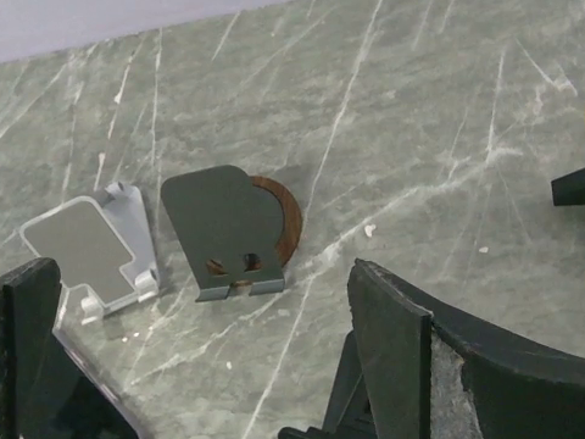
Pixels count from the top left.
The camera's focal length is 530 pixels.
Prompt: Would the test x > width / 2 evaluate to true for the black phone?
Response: no

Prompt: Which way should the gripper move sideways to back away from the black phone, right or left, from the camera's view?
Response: right

